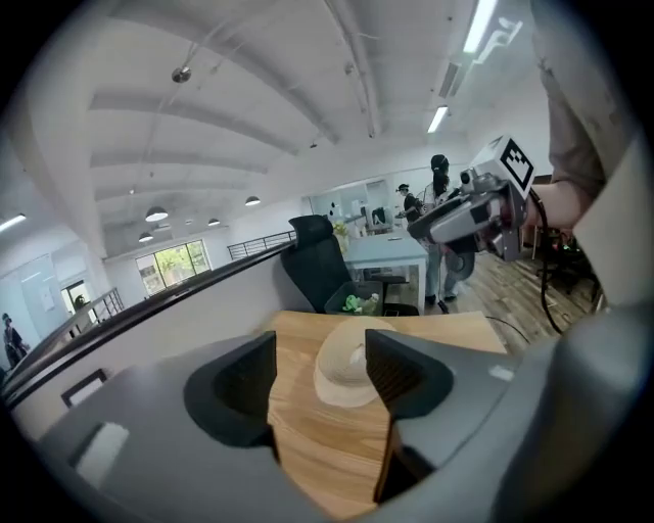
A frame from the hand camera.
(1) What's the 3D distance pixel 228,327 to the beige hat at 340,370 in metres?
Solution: 0.43 m
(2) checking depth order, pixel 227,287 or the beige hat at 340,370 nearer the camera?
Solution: The beige hat at 340,370
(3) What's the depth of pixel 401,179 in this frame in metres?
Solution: 4.26 m
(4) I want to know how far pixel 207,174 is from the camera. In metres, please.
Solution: 4.05 m
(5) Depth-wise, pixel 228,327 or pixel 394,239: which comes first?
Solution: Pixel 228,327
